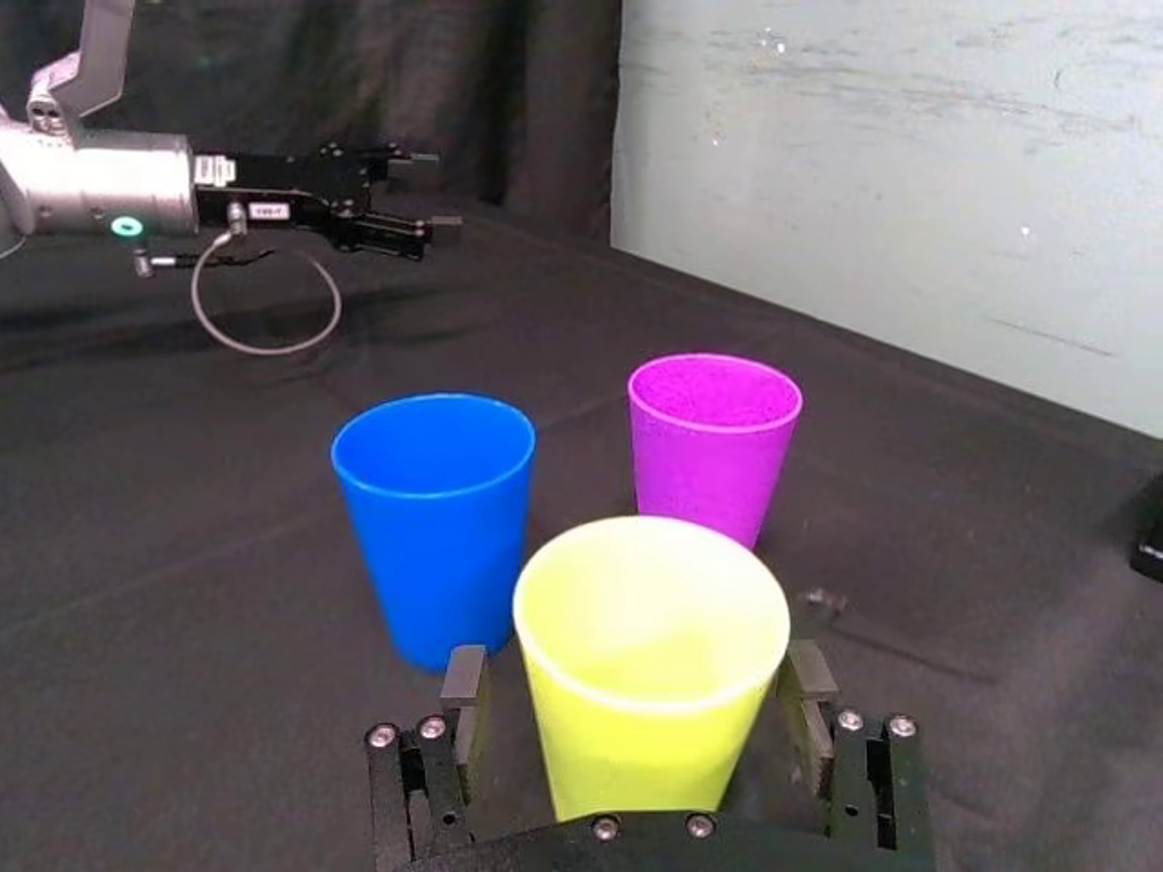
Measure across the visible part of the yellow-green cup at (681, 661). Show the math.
Actual size ≈ 5.4 cm
Opposite edges: (527, 673), (783, 654)
Size in pixels = √((783 - 527)² + (673 - 654)²) = 257 px
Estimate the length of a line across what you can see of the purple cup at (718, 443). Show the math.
Actual size ≈ 5.6 cm
Opposite edges: (631, 416), (781, 463)
Size in pixels = √((781 - 631)² + (463 - 416)²) = 157 px
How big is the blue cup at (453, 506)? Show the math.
Actual size ≈ 9.3 cm
Opposite edges: (417, 397), (500, 647)
Size in pixels = √((500 - 417)² + (647 - 397)²) = 263 px
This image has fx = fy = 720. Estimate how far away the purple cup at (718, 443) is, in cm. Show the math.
Depth = focal length · actual size / size in pixels = 720 · 5.6 / 157 = 25.7 cm
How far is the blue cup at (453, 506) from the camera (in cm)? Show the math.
Depth = focal length · actual size / size in pixels = 720 · 9.3 / 263 = 25.5 cm
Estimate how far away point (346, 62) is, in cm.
79.2
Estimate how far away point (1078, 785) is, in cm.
21.9
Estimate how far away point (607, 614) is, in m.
0.196
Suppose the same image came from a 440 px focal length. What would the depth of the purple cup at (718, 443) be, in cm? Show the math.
Depth = focal length · actual size / size in pixels = 440 · 5.6 / 157 = 15.7 cm
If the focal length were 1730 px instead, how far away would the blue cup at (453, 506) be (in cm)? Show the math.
Depth = focal length · actual size / size in pixels = 1730 · 9.3 / 263 = 61.2 cm
